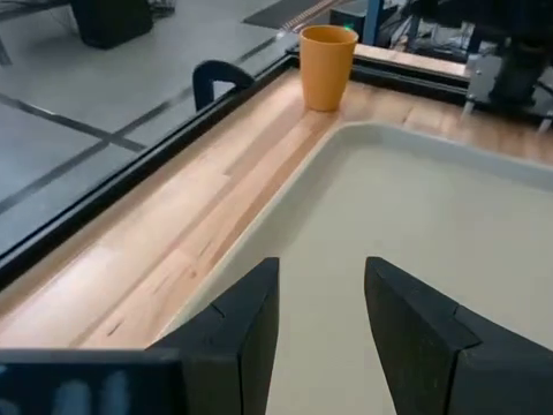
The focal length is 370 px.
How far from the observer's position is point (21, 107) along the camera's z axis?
2288mm

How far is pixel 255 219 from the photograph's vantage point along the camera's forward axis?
13.86 inches

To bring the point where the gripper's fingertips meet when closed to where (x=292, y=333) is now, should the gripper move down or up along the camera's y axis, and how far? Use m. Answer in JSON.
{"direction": "down", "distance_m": 0.077}

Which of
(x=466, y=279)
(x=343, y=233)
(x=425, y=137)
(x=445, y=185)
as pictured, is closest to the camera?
(x=466, y=279)

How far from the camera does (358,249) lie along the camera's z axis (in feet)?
1.147

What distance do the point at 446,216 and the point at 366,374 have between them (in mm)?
200

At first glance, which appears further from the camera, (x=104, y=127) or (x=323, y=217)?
(x=104, y=127)

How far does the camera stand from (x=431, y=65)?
2.246ft

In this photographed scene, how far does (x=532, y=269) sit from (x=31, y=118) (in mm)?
2553

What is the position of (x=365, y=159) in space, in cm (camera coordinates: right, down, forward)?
(11.1, -5.9, 46.0)

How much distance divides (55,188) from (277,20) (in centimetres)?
258.2

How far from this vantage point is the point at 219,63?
0.558 m

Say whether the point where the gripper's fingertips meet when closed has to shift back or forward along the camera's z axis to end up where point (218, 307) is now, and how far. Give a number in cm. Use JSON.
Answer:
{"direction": "back", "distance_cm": 3.6}

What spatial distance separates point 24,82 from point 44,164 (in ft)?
3.431

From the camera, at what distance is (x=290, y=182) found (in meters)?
0.393

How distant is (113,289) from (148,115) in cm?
209.8

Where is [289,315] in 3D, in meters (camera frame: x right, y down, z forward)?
(0.011, 0.086, 0.298)

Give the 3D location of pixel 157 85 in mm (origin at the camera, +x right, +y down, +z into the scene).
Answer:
(-791, -808, 2516)

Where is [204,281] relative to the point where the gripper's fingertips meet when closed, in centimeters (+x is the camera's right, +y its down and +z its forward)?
(-7.2, 3.9, 19.0)

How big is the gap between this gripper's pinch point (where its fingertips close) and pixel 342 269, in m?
0.231

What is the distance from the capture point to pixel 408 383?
7.6 centimetres

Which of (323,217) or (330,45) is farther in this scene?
(330,45)

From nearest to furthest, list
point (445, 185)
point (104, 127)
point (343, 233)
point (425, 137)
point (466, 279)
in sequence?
point (466, 279)
point (343, 233)
point (445, 185)
point (425, 137)
point (104, 127)

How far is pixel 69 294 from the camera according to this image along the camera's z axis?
31.6 centimetres

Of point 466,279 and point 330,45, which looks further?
point 330,45

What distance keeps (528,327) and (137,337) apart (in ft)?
1.011

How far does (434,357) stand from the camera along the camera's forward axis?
0.065 metres
